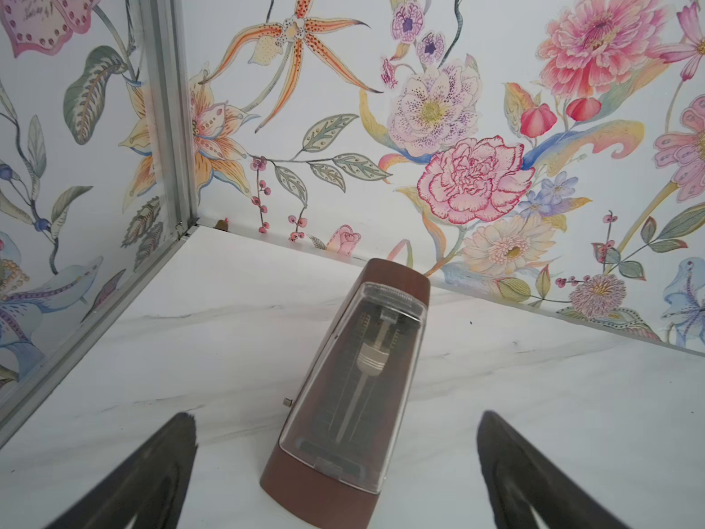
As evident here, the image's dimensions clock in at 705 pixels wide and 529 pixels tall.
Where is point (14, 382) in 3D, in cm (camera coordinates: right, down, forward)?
(-34.3, 11.2, 29.0)

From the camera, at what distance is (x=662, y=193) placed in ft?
1.491

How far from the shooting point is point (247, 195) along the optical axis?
19.41 inches

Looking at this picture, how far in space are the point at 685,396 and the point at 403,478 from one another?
0.462m

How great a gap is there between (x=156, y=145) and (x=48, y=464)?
1.199 feet

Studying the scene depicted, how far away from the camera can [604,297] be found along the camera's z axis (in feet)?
1.829

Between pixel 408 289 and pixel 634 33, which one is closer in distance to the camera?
pixel 408 289

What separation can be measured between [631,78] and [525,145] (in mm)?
122

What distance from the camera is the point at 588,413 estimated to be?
15.57 inches

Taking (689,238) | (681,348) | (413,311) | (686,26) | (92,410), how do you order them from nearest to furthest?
(413,311)
(92,410)
(686,26)
(689,238)
(681,348)

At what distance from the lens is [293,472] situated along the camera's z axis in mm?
220

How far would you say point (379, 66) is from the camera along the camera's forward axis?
1.254ft

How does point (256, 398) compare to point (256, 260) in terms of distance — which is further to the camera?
point (256, 260)

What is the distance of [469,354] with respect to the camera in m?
0.418

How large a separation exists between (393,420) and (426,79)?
0.376m

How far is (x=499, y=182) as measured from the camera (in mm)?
460

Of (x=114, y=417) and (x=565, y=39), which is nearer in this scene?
(x=114, y=417)

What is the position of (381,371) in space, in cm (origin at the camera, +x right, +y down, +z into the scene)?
(1.5, 5.6, 17.1)

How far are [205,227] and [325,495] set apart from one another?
39.5 centimetres

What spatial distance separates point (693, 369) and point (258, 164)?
74.7 centimetres

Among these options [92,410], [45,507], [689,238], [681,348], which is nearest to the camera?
[45,507]

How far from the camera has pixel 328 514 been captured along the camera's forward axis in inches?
9.05

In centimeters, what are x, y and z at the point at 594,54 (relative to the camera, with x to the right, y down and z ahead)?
(28.3, -23.1, 36.7)
